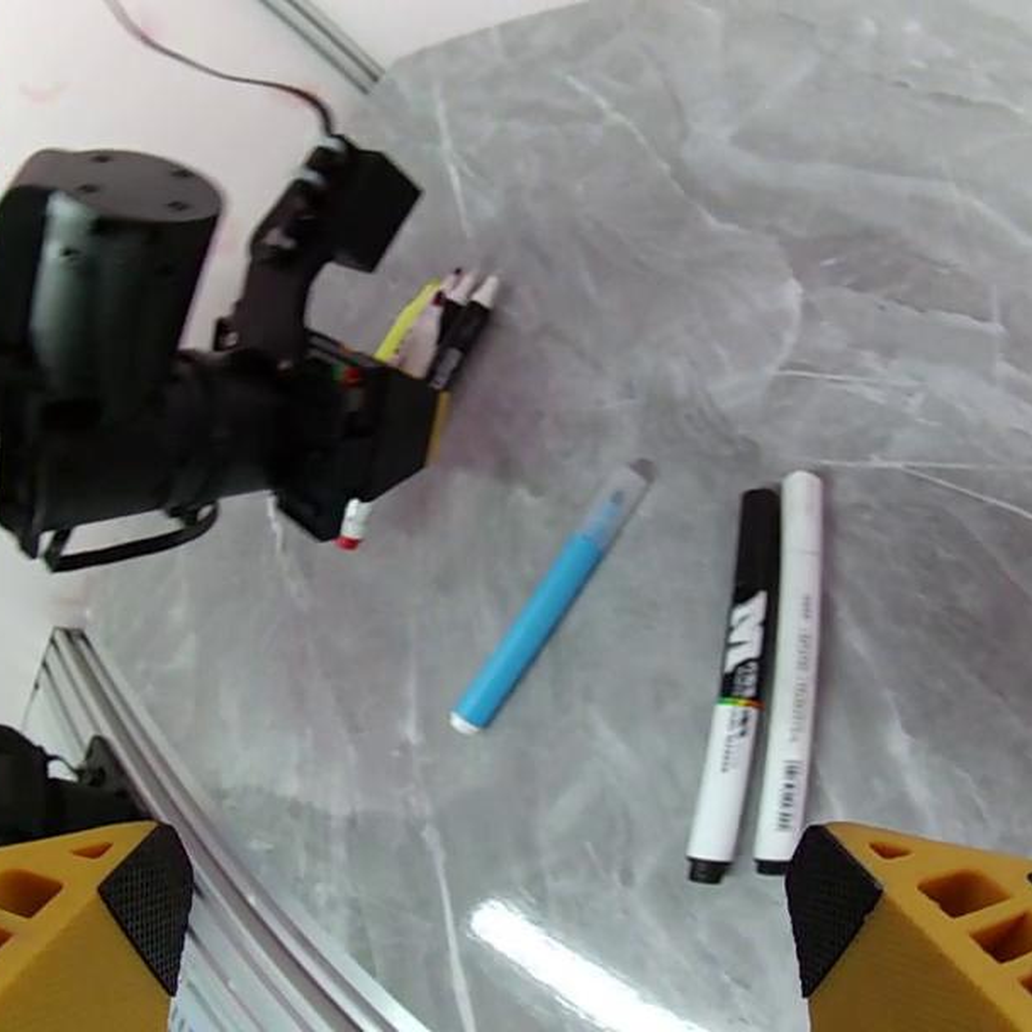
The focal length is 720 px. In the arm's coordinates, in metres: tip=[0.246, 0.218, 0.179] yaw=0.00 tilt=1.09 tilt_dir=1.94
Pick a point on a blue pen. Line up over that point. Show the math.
Blue pen: at (625, 493)
Going straight down, the gripper lands at: (769, 854)
Offset right in the picture ≈ -0.043 m
Offset up in the picture ≈ 0.155 m
Picture right, in the arm's axes = (cos(yaw), sin(yaw)) = (cos(0.00), sin(0.00)) = (1.000, 0.000)
Picture up, in the arm's axes = (-sin(yaw), cos(yaw)) = (0.000, 1.000)
Move = offset right × picture right + offset up × picture up = -0.043 × (1.000, 0.000) + 0.155 × (0.000, 1.000) = (-0.043, 0.155) m
New position = tip + move = (0.246, 0.218) + (-0.043, 0.155) = (0.203, 0.373) m
Length of the move = √((-0.043)² + 0.155²) = 0.161 m
Lined up already (within 0.02 m)? 0.161 ≥ 0.02, so no
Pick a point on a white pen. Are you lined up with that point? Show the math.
White pen: at (803, 521)
Going straight down, the gripper lands at: (769, 854)
Offset right in the picture ≈ 0.029 m
Offset up in the picture ≈ 0.116 m
Picture right, in the arm's axes = (cos(yaw), sin(yaw)) = (cos(0.00), sin(0.00)) = (1.000, 0.000)
Picture up, in the arm's axes = (-sin(yaw), cos(yaw)) = (0.000, 1.000)
Move = offset right × picture right + offset up × picture up = 0.029 × (1.000, 0.000) + 0.116 × (0.000, 1.000) = (0.029, 0.116) m
New position = tip + move = (0.246, 0.218) + (0.029, 0.116) = (0.275, 0.334) m
Length of the move = √(0.029² + 0.116²) = 0.120 m
Lined up (within 0.02 m)? 0.120 ≥ 0.02, so no
